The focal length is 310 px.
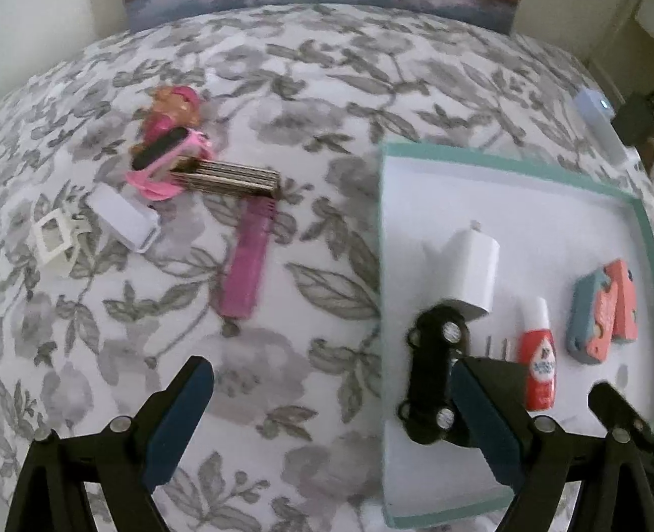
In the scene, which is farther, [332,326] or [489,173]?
[489,173]

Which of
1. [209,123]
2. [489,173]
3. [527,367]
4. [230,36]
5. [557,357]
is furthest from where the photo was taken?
[230,36]

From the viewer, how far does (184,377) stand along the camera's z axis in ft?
0.298

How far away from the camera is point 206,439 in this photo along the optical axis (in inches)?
6.31

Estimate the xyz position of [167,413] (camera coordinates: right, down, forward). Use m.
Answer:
(-0.046, 0.042, 0.073)

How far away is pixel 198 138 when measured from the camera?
7.46 inches

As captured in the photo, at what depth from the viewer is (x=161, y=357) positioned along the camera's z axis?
177 mm

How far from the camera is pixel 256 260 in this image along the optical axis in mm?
192

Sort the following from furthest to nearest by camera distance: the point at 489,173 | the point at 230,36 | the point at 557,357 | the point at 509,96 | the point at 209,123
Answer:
the point at 230,36 > the point at 509,96 > the point at 209,123 > the point at 489,173 > the point at 557,357

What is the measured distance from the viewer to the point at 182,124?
8.87 inches

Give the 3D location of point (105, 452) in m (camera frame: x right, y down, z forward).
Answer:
(-0.057, 0.047, 0.053)

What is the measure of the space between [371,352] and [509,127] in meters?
0.252

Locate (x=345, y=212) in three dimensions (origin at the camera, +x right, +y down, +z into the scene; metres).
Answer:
(0.012, -0.037, 0.211)

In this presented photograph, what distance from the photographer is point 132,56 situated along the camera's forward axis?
0.295 m

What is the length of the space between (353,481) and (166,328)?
15.4 centimetres

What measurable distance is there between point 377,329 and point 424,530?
0.143 meters

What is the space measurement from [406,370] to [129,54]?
0.507m

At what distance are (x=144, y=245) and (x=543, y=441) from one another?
0.242 m

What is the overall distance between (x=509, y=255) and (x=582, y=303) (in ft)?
0.241

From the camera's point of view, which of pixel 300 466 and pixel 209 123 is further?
pixel 209 123

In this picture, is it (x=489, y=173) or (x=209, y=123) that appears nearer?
(x=489, y=173)

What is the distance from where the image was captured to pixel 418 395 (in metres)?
0.156

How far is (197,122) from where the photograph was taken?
0.234m
